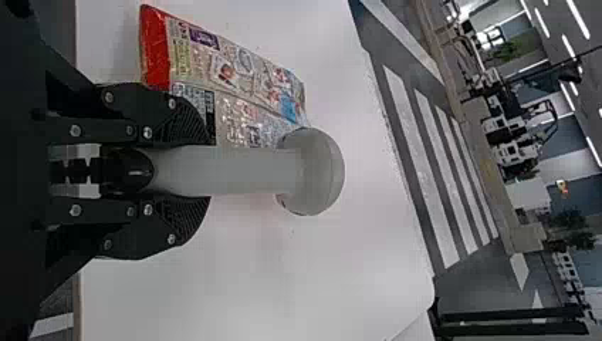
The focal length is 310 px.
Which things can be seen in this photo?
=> A black gripper, a pale object with a rounded end, a colourful printed packet, a white tabletop, a striped floor, plants and ceiling lights are in view.
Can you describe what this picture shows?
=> A black gripper holds a pale object with a rounded end over a table where a shiny printed packet lies, with a large indoor space seen sideways in the background.
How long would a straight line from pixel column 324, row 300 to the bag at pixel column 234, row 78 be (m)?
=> Approximately 0.27 meters.
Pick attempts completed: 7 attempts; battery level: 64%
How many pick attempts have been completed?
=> 7 attempts
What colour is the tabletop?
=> The tabletop is white.
